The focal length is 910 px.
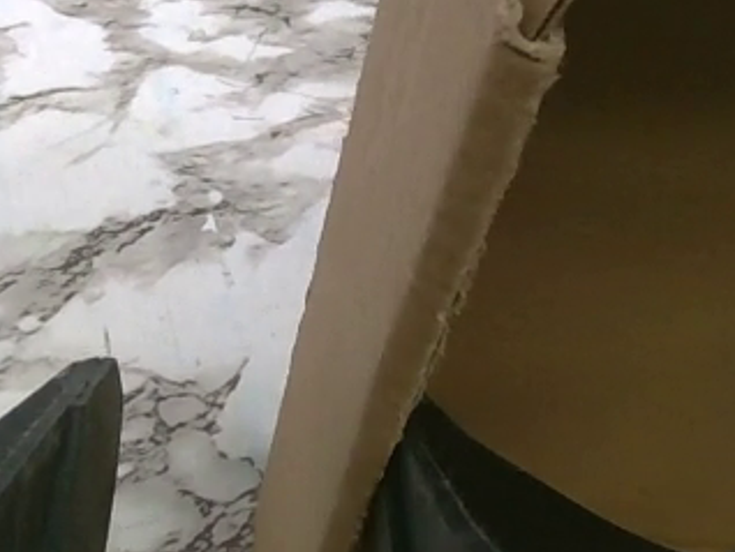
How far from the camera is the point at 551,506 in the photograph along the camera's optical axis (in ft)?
0.29

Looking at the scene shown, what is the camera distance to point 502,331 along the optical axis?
0.18 metres

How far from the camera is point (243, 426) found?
24.4 cm

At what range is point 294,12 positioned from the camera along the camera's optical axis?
0.31 meters

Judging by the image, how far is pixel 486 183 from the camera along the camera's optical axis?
87mm

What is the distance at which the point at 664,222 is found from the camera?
16.3 cm

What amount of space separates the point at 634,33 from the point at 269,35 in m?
0.19

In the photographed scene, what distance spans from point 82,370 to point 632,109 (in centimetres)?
9.4

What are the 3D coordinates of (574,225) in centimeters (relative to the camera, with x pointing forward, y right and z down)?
(16.1, 3.5, -0.9)

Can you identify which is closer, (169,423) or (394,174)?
(394,174)

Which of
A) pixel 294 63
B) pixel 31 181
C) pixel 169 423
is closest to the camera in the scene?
pixel 169 423

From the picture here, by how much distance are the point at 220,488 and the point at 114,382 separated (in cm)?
10.1

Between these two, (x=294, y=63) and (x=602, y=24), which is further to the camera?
(x=294, y=63)

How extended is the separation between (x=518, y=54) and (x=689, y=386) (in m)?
0.13

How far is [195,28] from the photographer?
0.30 metres

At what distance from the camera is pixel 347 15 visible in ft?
1.03

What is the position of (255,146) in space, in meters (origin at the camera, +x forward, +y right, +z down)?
(0.282, -0.035, -0.041)

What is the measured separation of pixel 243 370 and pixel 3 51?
130mm

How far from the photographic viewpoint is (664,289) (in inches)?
6.85

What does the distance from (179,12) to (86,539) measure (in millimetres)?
219

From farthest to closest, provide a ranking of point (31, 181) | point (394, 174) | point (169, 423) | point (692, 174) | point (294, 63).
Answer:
1. point (294, 63)
2. point (31, 181)
3. point (169, 423)
4. point (692, 174)
5. point (394, 174)

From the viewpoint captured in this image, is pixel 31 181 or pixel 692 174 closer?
pixel 692 174

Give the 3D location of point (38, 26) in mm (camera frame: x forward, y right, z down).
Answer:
(284, -107, -81)
